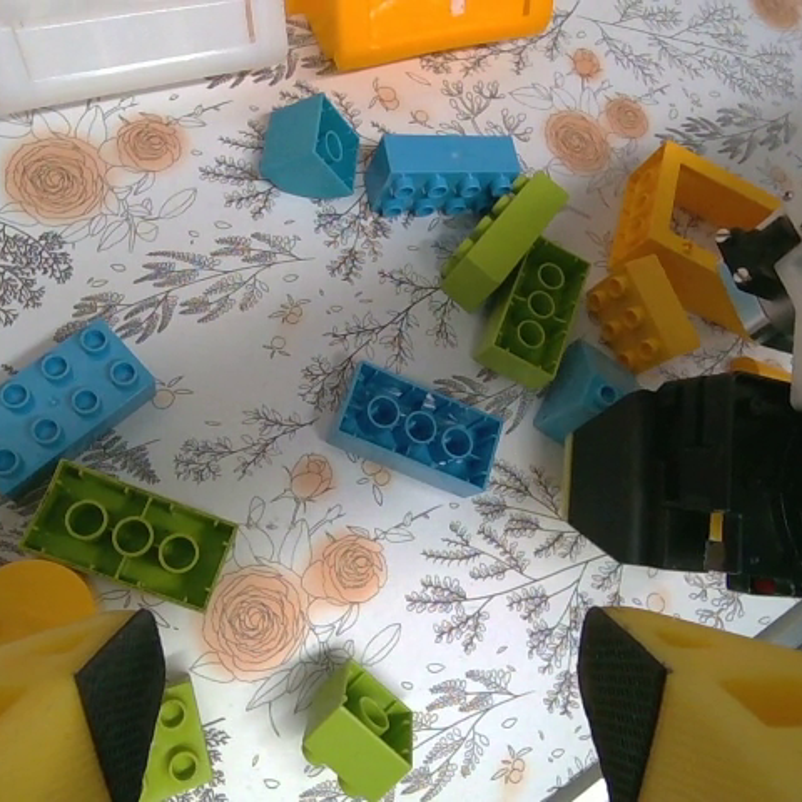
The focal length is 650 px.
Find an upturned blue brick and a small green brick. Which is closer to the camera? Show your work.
Upturned blue brick: at (415, 428), depth ≈ 26.2 cm
Small green brick: at (356, 736), depth ≈ 20.6 cm
Depths: 20.6 < 26.2
Closer to the camera: small green brick
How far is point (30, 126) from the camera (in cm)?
27.0
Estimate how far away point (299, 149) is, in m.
0.270
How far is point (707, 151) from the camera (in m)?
0.374
